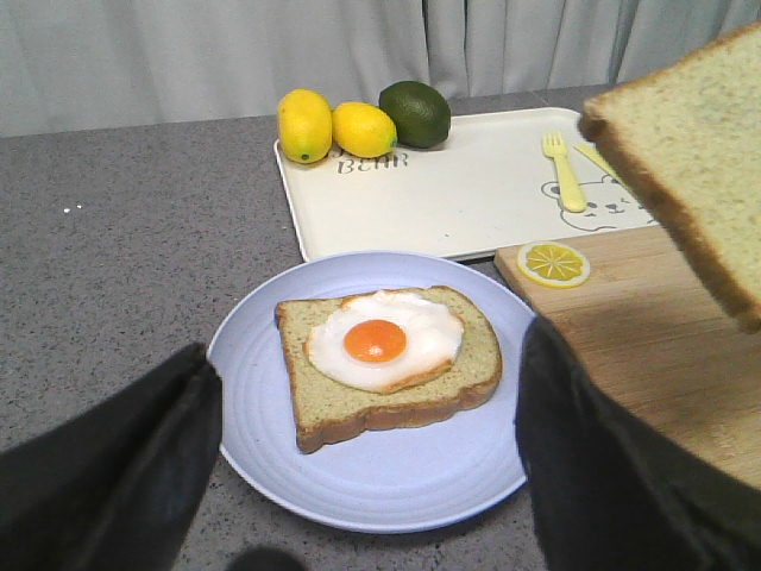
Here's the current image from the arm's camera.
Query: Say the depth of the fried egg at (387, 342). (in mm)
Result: 370 mm
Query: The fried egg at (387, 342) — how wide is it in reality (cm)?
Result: 10.3 cm
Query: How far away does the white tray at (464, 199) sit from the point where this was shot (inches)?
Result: 22.7 in
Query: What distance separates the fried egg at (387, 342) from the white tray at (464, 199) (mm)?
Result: 248 mm
